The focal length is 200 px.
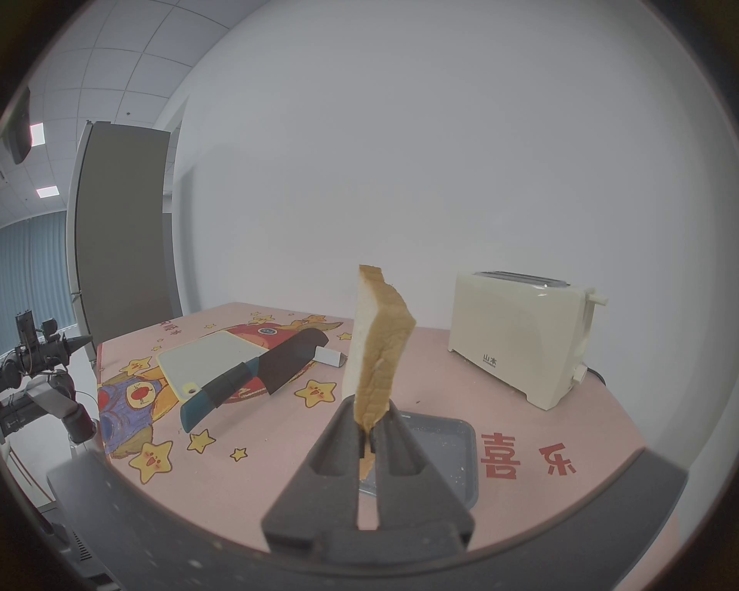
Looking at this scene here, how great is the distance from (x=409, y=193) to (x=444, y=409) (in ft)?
1.464

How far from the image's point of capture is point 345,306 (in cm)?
56.7

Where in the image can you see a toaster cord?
(600, 376)

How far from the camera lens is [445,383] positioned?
0.276 m

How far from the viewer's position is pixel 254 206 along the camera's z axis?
64.3 centimetres

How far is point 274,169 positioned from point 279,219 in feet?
0.614

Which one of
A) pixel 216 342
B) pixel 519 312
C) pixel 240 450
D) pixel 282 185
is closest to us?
pixel 240 450

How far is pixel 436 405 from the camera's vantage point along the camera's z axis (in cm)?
23.3

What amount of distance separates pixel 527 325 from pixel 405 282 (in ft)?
1.001

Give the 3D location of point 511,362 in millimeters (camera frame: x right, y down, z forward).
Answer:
(201, 97, 238)

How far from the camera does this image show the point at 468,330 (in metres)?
0.316

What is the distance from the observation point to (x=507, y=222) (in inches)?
14.76

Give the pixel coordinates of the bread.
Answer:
[378, 351]

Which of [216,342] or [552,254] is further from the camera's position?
[216,342]

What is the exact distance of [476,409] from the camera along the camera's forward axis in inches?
8.47

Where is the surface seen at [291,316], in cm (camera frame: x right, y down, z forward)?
(-24.1, 7.0, 59.1)

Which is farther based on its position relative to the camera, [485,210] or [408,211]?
[408,211]

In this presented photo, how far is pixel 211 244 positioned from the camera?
80.0 centimetres

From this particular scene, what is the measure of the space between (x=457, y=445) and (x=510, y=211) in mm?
454
